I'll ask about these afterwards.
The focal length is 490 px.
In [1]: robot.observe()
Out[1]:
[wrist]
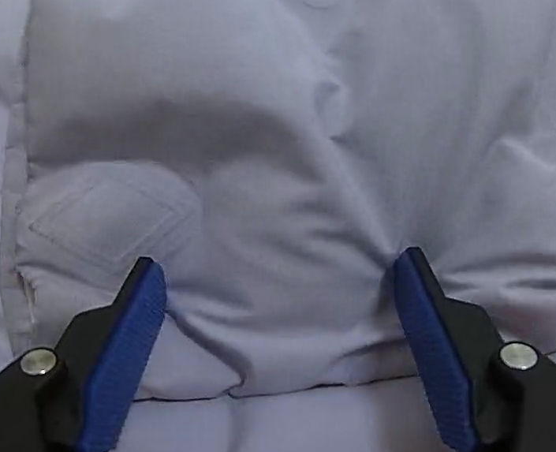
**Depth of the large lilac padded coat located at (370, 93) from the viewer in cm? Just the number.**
10.7

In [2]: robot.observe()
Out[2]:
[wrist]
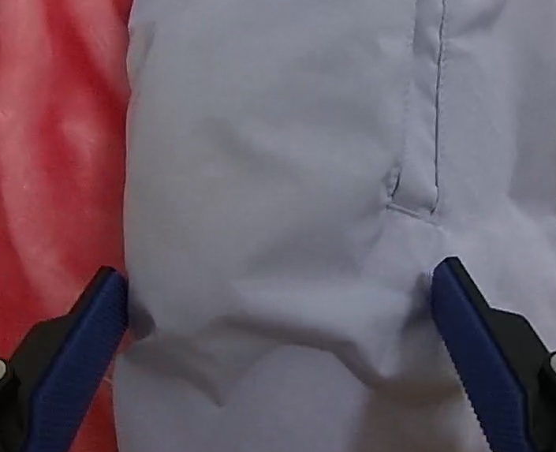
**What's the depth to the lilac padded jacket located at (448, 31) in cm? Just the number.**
12.9

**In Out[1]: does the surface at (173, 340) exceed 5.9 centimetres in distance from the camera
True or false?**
true

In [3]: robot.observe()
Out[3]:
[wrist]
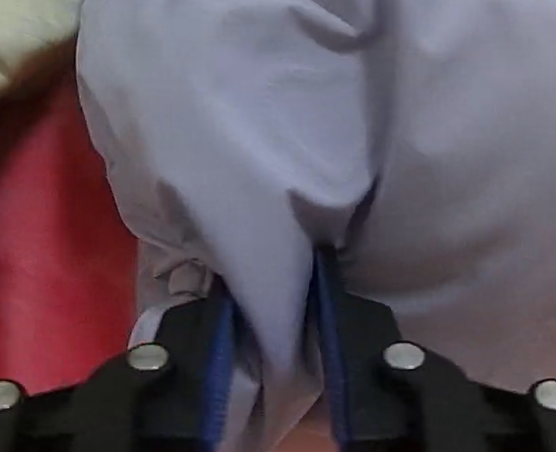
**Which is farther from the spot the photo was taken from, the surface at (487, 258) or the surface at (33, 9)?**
surface at (33, 9)

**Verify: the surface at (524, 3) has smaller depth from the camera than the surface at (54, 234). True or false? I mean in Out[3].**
true

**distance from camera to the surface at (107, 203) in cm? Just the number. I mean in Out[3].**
20.1

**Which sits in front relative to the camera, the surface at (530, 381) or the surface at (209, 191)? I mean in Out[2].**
surface at (530, 381)

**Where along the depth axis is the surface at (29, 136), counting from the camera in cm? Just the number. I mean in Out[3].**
21.6

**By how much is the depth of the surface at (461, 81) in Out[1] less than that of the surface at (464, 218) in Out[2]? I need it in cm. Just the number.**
2.5

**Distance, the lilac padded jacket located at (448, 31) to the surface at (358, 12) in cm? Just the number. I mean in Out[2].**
3.4

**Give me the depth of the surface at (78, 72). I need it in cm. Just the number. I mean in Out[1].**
10.8

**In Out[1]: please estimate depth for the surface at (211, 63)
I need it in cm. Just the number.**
10.2

